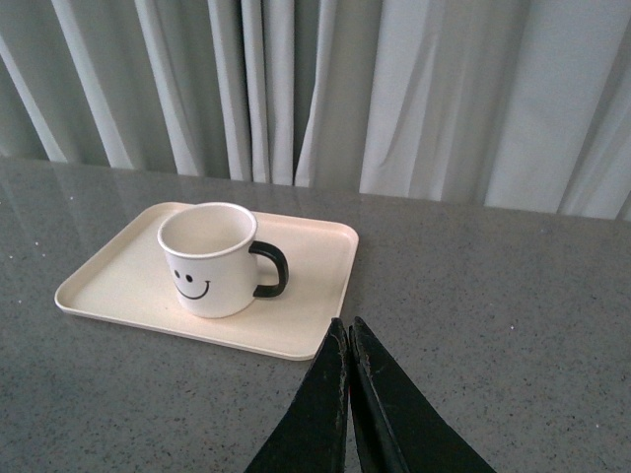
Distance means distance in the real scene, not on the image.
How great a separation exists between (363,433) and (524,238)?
0.530 m

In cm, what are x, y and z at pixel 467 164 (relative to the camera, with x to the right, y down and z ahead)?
(22.8, -11.6, 58.6)

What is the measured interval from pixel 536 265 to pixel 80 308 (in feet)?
1.744

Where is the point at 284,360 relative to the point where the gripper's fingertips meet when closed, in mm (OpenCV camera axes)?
(-37, 88, 264)

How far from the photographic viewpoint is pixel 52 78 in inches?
26.68

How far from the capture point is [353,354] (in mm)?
84

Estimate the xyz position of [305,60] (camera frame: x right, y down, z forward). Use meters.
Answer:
(-0.015, -0.252, 0.544)

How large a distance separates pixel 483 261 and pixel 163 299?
385 mm

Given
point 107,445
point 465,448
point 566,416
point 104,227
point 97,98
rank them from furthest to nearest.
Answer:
point 97,98 > point 104,227 > point 566,416 > point 107,445 > point 465,448

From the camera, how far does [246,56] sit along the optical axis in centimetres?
54.9

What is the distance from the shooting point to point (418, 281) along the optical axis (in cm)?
45.8

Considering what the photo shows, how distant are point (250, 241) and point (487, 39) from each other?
380mm

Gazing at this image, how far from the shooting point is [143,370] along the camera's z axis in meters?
0.355

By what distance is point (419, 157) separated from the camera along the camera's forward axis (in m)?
0.564

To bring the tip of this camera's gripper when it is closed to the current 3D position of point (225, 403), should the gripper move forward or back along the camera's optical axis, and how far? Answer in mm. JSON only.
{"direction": "forward", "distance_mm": 226}

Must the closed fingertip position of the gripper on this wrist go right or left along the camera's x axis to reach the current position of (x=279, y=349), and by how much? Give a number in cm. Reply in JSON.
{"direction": "left", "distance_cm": 4.2}

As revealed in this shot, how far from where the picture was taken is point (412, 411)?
6.7 centimetres

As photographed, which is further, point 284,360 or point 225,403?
point 284,360

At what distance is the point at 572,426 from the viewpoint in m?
0.310

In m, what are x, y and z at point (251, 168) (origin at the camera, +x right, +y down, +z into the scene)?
(-0.111, -0.127, 0.680)

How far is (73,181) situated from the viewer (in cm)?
68.4

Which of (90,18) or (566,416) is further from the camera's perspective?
(90,18)

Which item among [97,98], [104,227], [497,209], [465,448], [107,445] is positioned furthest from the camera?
[97,98]

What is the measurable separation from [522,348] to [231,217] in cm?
31.9

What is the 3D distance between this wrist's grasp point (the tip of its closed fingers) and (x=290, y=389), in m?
0.262

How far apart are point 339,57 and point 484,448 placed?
0.472 metres
